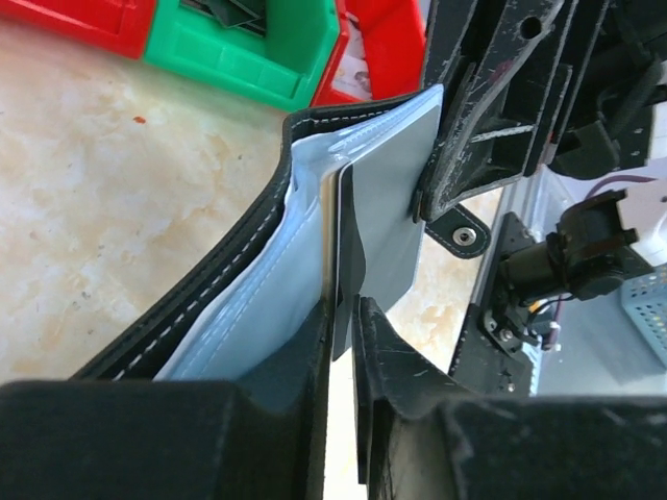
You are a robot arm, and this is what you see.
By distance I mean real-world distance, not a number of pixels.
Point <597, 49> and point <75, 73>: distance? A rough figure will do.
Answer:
Approx. 12 inches
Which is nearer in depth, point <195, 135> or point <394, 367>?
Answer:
Point <394, 367>
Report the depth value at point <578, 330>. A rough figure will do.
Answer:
Approx. 24 inches
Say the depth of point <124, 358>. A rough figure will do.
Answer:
Approx. 3 inches
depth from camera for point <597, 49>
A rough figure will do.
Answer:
Approx. 10 inches
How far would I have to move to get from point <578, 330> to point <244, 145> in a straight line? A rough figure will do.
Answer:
Approx. 21 inches
